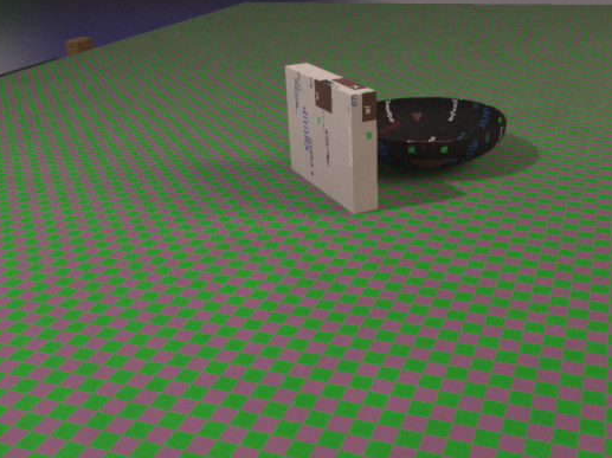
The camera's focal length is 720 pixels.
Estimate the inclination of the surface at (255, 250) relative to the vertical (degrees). 90
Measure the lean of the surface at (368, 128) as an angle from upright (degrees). 0
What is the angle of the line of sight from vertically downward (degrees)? 65
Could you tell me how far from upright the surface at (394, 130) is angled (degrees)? 60
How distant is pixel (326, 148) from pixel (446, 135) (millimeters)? 229
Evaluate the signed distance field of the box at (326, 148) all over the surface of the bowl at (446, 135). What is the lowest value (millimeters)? 31
